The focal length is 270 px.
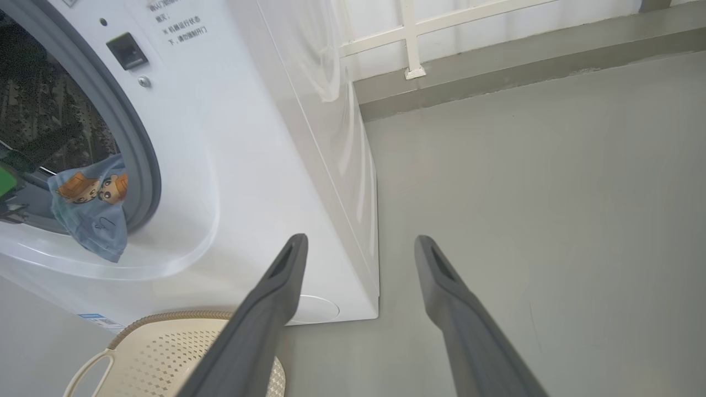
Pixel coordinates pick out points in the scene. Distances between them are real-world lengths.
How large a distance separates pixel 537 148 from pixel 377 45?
0.527 metres

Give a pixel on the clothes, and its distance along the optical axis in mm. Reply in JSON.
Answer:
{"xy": [91, 220], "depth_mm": 315}

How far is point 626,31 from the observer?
71.4 cm

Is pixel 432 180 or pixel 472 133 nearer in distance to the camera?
pixel 432 180

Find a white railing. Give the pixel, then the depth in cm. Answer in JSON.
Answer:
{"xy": [413, 71], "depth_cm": 85.7}

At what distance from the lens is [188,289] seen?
389mm

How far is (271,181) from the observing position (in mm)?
242

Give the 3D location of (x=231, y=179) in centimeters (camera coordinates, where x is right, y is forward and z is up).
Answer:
(-10.8, 24.2, 1.5)

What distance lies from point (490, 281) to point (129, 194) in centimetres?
49.8

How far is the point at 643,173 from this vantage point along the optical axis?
0.464m

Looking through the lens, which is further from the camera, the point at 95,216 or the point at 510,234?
the point at 510,234

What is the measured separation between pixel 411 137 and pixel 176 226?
628mm

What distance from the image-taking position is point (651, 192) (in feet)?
1.428

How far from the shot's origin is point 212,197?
0.268 metres

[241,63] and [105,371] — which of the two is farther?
[105,371]

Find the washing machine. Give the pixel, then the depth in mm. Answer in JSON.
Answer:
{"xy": [249, 138], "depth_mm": 212}

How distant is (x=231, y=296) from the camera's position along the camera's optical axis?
1.304 ft

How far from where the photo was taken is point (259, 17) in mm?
185

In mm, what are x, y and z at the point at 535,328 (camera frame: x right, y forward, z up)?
(248, 358, -180)

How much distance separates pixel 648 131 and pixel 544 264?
41.0 centimetres
